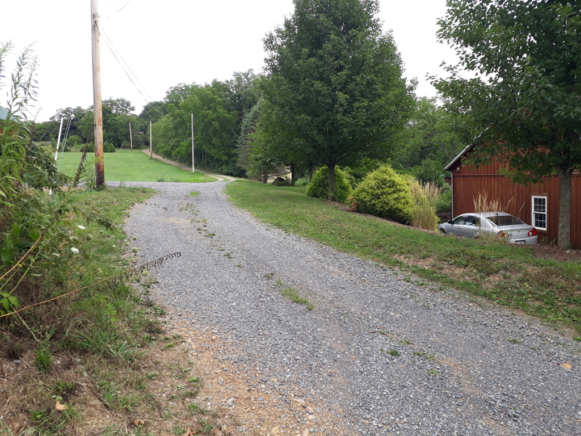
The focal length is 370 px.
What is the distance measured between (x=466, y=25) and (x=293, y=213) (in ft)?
24.9

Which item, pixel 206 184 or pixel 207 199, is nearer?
pixel 207 199

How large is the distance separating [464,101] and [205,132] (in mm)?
48879

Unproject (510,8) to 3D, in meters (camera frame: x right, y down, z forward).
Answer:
(4.78, -4.53, 8.10)

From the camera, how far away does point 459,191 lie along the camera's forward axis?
20.3 meters

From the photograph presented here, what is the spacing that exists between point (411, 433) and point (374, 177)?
46.8ft

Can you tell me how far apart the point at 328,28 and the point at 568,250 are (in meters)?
12.7

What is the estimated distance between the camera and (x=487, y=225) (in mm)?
10859

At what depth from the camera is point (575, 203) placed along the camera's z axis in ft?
46.7

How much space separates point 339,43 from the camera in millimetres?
15664

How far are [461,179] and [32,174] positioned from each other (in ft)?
66.3

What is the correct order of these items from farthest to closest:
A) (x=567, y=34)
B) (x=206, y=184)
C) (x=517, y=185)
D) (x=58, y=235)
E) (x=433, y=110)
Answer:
(x=433, y=110) > (x=206, y=184) > (x=517, y=185) > (x=567, y=34) > (x=58, y=235)

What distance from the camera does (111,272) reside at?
204 inches

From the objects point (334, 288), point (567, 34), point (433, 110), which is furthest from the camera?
point (433, 110)

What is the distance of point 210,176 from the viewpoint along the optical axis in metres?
40.7

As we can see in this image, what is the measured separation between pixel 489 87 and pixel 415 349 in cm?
662

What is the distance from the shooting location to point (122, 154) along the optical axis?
196ft

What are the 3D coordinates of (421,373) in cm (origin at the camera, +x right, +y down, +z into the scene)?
(127, 150, 361)

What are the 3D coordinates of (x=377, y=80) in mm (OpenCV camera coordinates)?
(3616, -5726, 15625)

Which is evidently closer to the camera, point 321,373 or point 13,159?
point 13,159

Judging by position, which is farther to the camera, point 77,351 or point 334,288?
point 334,288

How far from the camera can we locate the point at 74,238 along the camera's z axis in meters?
3.58

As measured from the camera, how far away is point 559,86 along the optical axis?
7.56 m
